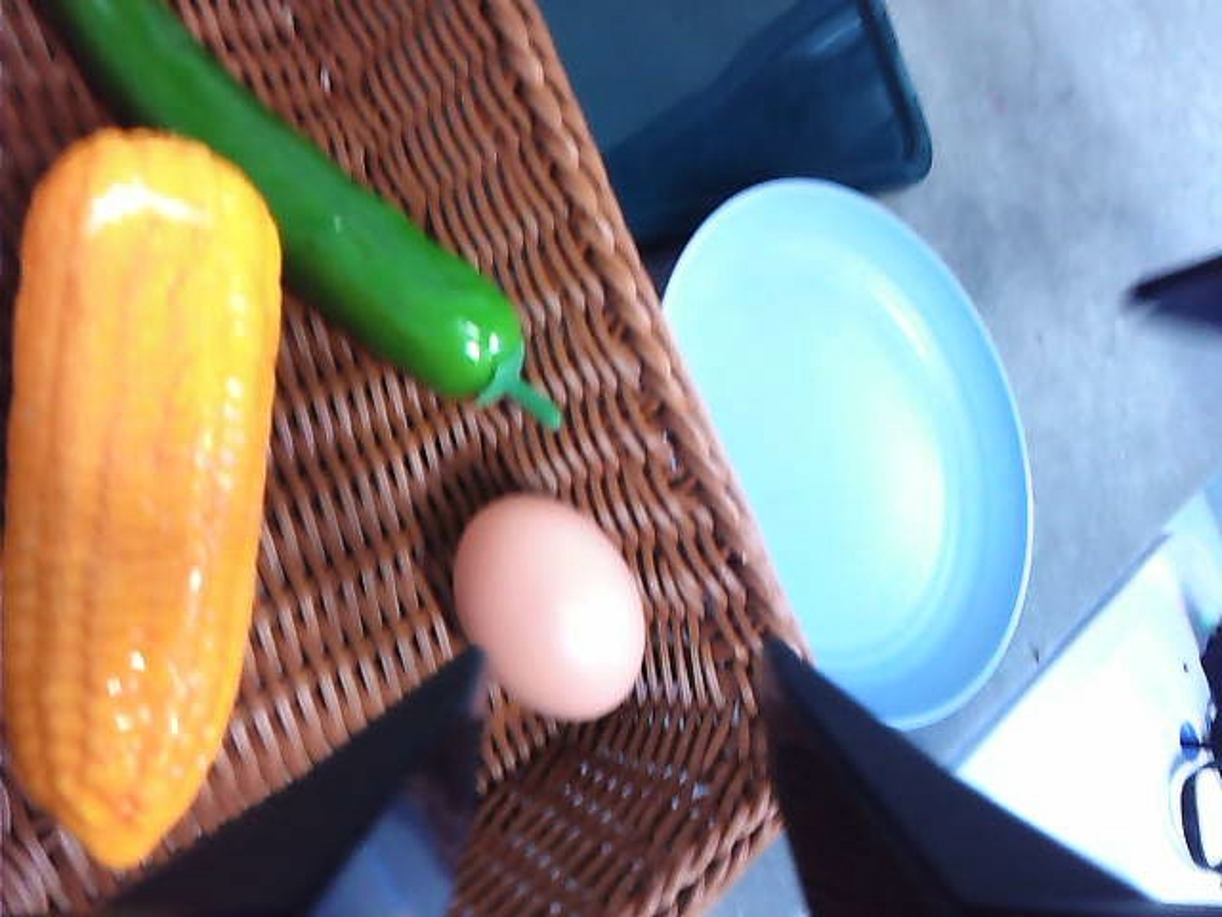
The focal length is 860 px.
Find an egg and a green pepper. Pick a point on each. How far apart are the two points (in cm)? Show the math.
Egg: at (550, 606), depth: about 21.0 cm
Green pepper: at (325, 239), depth: about 20.8 cm
Gap in the image plane: about 10.3 cm
Depth gap = 21.0 - 20.8 = 0.2 cm
Distance = sqrt(gap in the image plane^2 + depth gap^2) = sqrt(10.3^2 + 0.2^2) = 10.3 cm
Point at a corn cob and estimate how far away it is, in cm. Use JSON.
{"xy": [136, 480], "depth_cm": 15.9}
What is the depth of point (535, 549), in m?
0.216
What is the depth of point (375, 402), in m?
0.236
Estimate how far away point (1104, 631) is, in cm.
43.4
